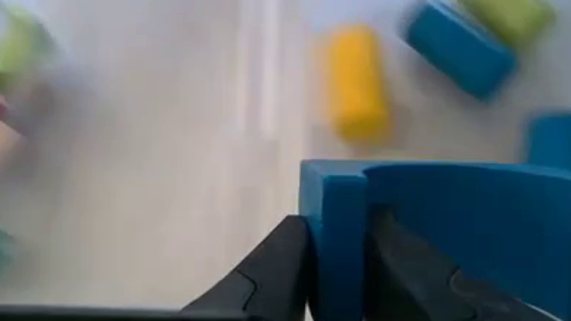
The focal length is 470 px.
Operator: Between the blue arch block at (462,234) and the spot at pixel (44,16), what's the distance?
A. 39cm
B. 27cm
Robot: A.
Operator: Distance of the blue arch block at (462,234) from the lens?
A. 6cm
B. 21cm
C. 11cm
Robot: C.
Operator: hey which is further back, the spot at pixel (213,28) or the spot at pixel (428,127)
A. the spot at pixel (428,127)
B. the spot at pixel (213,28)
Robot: B.
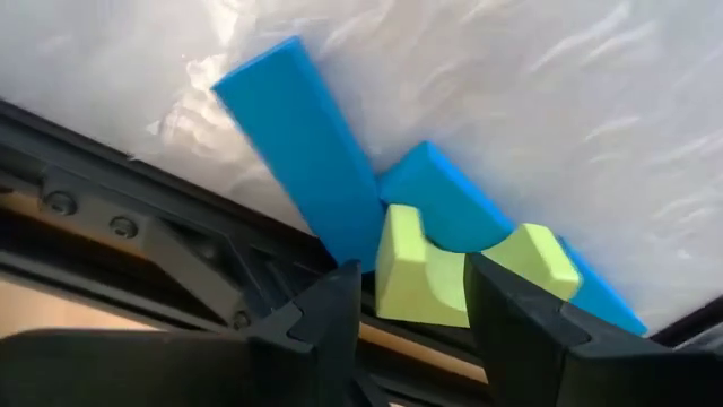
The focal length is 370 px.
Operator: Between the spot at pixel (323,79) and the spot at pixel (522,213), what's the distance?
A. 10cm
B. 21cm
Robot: A.
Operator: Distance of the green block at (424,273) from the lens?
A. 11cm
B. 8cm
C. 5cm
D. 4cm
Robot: A.
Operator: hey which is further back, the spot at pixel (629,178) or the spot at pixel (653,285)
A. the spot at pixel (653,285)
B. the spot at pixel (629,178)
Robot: A.
